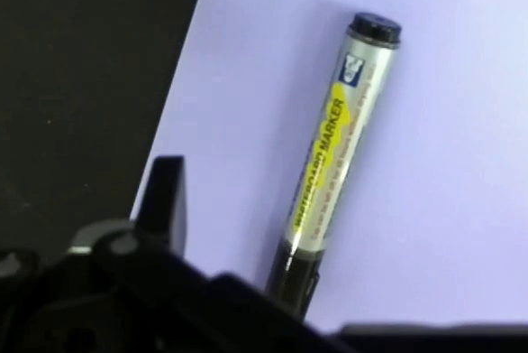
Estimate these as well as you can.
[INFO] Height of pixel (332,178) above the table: 2.0 cm.
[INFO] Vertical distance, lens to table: 22.8 cm.
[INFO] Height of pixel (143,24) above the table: 0.0 cm.
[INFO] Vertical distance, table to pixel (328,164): 2.0 cm.
